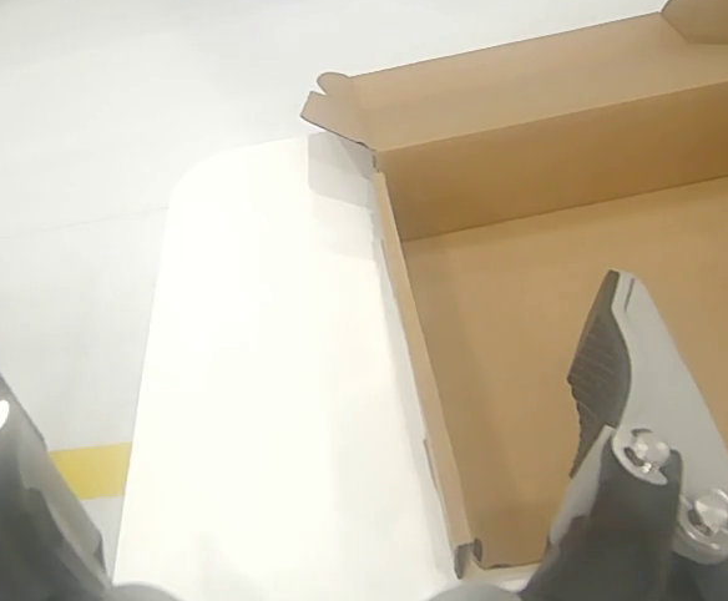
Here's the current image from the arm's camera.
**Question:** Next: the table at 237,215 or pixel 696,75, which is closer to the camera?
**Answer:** Closer: pixel 696,75

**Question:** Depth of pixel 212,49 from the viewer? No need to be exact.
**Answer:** Around 6 feet.

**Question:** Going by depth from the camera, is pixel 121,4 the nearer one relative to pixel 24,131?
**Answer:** no

